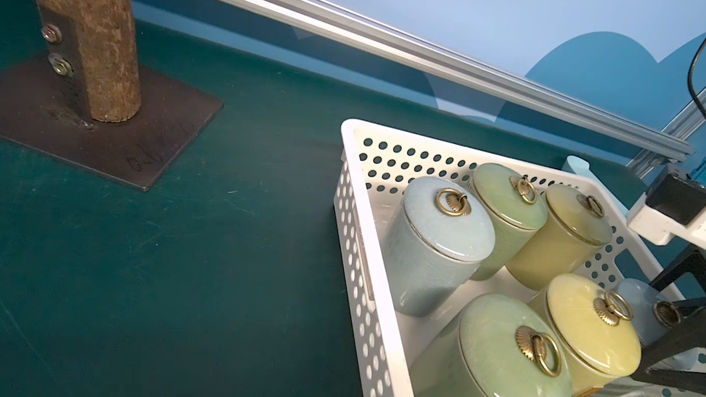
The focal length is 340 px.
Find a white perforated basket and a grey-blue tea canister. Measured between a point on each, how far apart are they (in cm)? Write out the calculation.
White perforated basket: pixel (389, 156), depth ~ 32.0 cm
Grey-blue tea canister: pixel (437, 244), depth ~ 23.5 cm
Gap in the image plane ~ 8.3 cm
Depth gap = 32.0 - 23.5 = 8.5 cm
Total distance = sqrt(gap in the image plane**2 + depth gap**2) = sqrt(8.3**2 + 8.5**2) = 11.9 cm
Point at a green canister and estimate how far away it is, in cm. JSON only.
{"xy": [492, 385], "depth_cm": 18.4}
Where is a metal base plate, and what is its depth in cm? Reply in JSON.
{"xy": [12, 107], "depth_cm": 26.0}
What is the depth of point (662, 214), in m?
0.233
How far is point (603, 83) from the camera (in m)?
0.620
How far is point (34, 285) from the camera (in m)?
0.202
